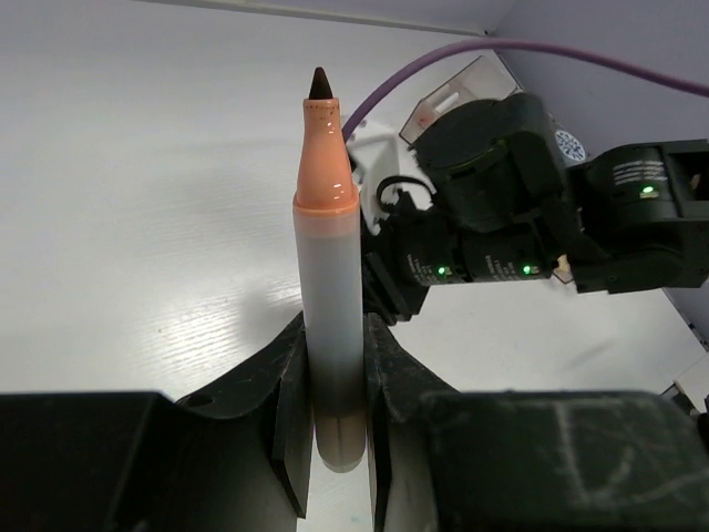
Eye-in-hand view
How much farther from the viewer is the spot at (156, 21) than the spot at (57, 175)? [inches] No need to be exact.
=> 5 inches
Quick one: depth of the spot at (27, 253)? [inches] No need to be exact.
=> 13 inches
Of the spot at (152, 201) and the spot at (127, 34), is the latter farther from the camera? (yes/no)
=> yes
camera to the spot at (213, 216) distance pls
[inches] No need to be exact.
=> 17 inches
